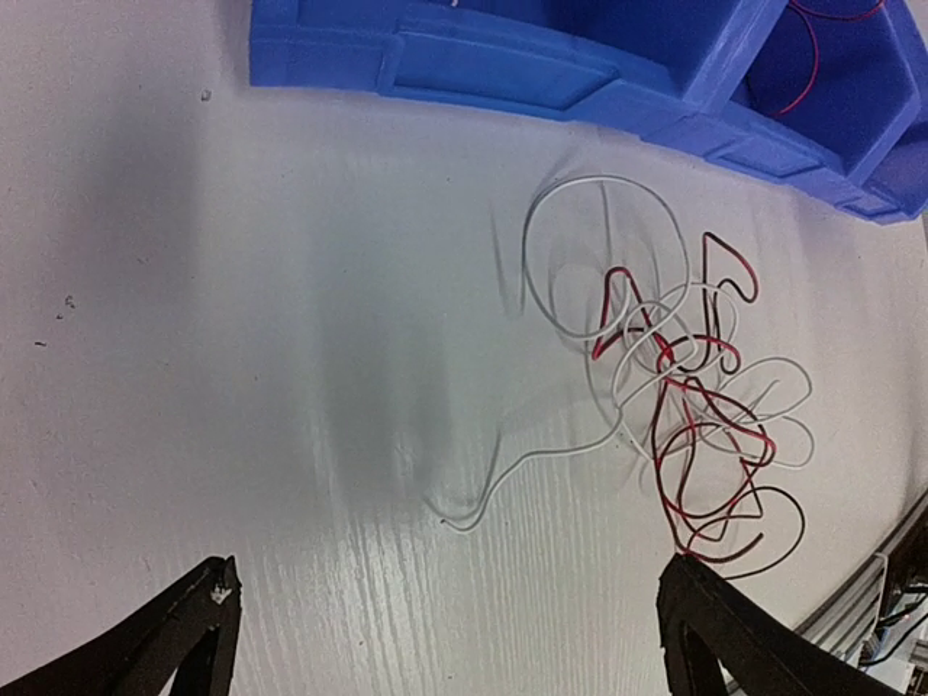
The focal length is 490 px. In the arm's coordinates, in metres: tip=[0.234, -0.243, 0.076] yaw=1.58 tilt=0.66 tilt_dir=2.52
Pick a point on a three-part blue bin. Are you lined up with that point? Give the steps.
Three-part blue bin: pixel (690, 76)
Where the gripper would land, going straight down: (361, 510)
Error right in the image ≈ 0.090 m
Error up in the image ≈ 0.147 m
Image right, in the arm's axes = (cos(yaw), sin(yaw)) = (cos(1.58), sin(1.58)) = (-0.009, 1.000)
Image up, in the arm's axes = (-sin(yaw), cos(yaw)) = (-1.000, -0.009)
Move = error right · image right + error up · image up = 0.090 · (-0.009, 1.000) + 0.147 · (-1.000, -0.009) = (-0.148, 0.089) m
Target = tip + move = (0.234, -0.243) + (-0.148, 0.089) = (0.086, -0.154) m
Length of the move = √((-0.148)² + 0.089²) = 0.173 m
Lined up (within 0.02 m)? 0.173 ≥ 0.02, so no
